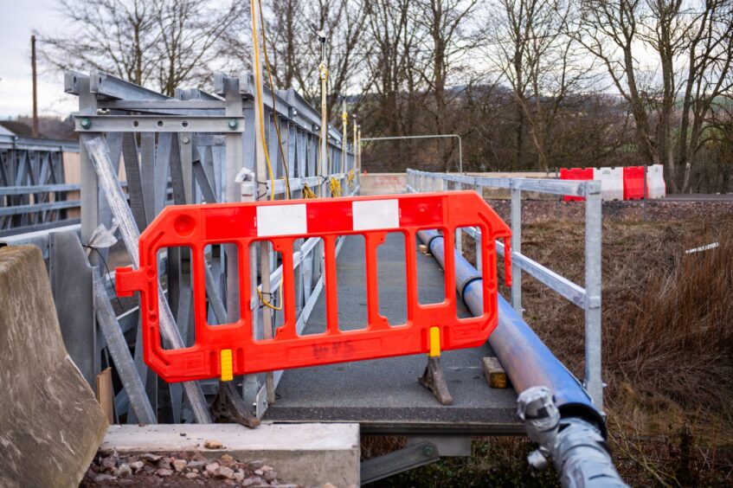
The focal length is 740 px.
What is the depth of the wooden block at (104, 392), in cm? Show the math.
Edge pixels: (108, 367), (110, 424)
Actual span ≈ 30.1 cm
Span in the image = √((110 − 108)² + (424 − 367)²) = 57 px
Depth = focal length × actual span / span in the image = 740 × 30.1 / 57 = 390.8 cm
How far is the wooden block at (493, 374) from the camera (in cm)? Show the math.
Edge pixels: (489, 356), (500, 388)
Actual span ≈ 19.3 cm
Span in the image = √((500 − 489)² + (388 − 356)²) = 34 px
Depth = focal length × actual span / span in the image = 740 × 19.3 / 34 = 420.1 cm
